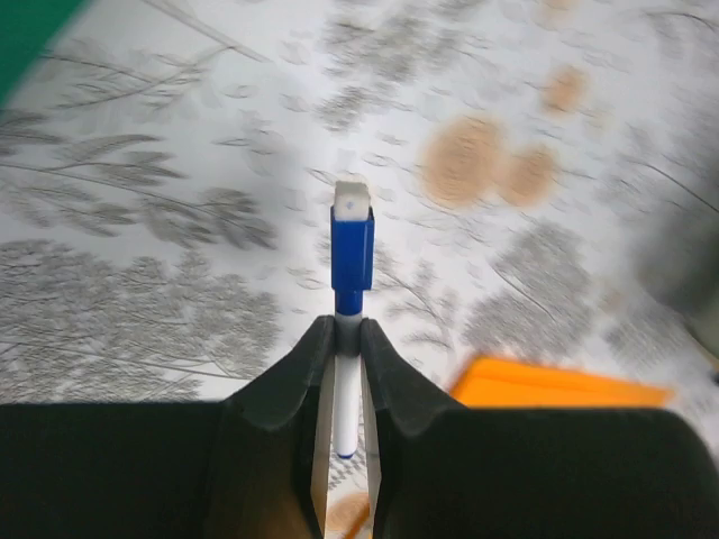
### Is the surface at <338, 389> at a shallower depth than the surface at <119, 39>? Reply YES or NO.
NO

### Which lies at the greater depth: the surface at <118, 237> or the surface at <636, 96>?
The surface at <636, 96> is farther.

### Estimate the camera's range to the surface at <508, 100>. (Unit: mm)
It's roughly 178 millimeters from the lens.

